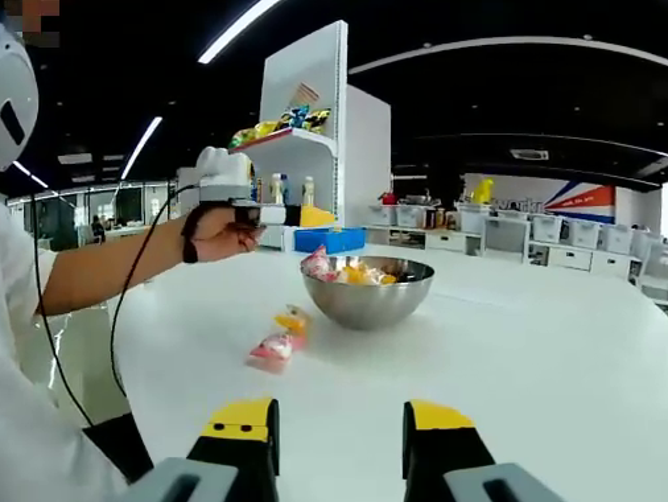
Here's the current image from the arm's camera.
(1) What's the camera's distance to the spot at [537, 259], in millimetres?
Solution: Approx. 1935 mm
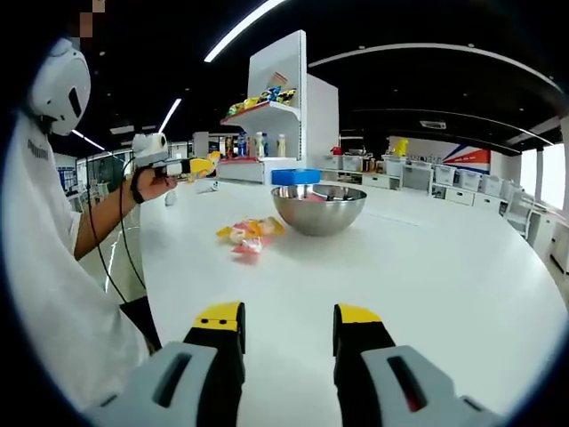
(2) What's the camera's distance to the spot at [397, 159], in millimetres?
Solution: Approx. 2024 mm
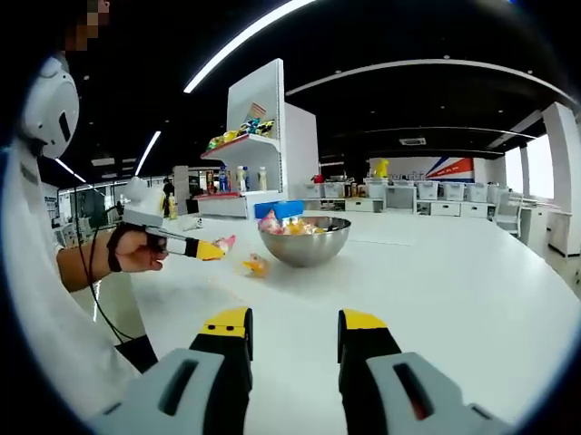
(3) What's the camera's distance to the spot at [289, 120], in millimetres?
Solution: Approx. 3107 mm
